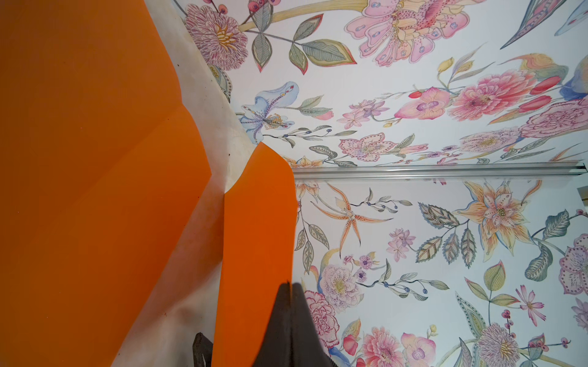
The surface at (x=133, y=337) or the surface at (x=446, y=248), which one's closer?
the surface at (x=133, y=337)
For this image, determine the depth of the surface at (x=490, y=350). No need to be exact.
21 inches
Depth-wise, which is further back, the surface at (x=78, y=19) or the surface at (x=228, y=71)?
the surface at (x=228, y=71)
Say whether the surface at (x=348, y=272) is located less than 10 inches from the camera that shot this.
nope
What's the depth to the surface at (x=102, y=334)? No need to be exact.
6 inches
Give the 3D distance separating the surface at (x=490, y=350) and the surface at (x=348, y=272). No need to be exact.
15 inches
